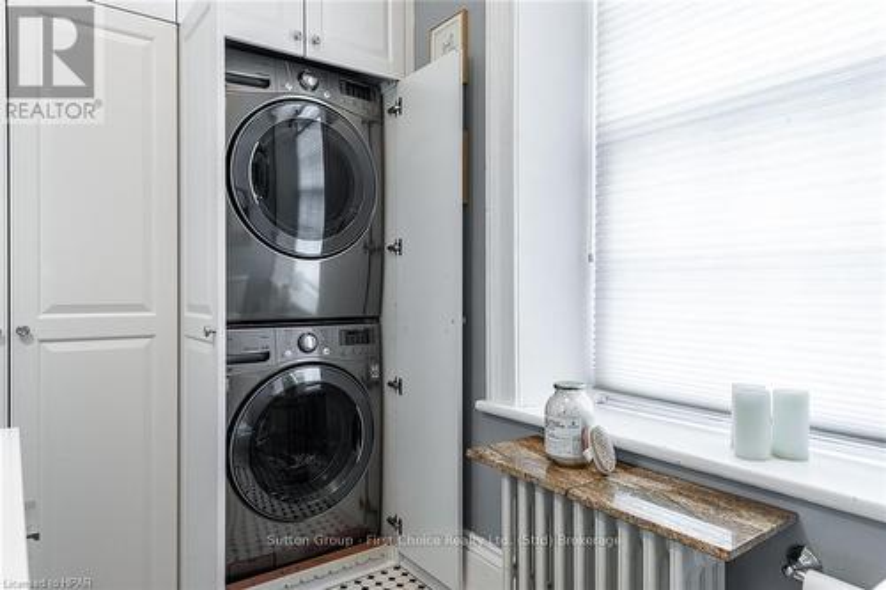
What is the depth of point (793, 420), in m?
1.21
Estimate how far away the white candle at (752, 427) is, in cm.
121.7
